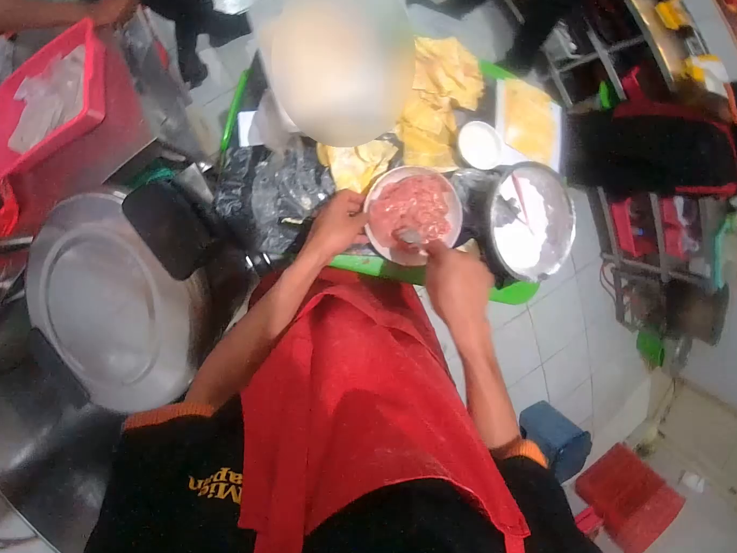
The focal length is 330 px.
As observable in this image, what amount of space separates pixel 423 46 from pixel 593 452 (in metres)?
3.191

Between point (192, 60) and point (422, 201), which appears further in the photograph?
point (192, 60)

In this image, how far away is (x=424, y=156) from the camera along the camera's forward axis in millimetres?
583

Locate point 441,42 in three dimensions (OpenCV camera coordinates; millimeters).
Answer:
(143, -441, 498)

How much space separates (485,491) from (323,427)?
0.473ft

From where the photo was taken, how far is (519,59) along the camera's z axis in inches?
54.43

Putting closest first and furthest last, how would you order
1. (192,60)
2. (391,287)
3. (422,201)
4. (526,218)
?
1. (422,201)
2. (526,218)
3. (391,287)
4. (192,60)

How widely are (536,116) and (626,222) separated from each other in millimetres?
1349

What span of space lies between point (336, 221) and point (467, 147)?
299mm

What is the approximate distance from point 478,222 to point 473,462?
1.553 feet

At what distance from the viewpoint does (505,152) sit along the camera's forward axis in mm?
584

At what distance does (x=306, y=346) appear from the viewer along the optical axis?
36.8 cm

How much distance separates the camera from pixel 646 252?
4.606 feet

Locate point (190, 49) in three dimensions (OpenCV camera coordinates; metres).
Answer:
(-0.698, -0.942, 0.959)

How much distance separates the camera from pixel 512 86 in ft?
1.868

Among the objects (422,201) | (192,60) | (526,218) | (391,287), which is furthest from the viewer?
(192,60)

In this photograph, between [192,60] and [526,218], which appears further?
[192,60]

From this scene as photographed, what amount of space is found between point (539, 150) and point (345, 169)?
42.9 centimetres

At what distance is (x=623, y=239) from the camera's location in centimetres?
147.3

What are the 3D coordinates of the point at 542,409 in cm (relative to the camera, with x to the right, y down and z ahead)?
(113.2, 82.8, 178.0)

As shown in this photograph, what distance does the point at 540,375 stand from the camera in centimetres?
182.7

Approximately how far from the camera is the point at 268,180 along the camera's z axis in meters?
0.542
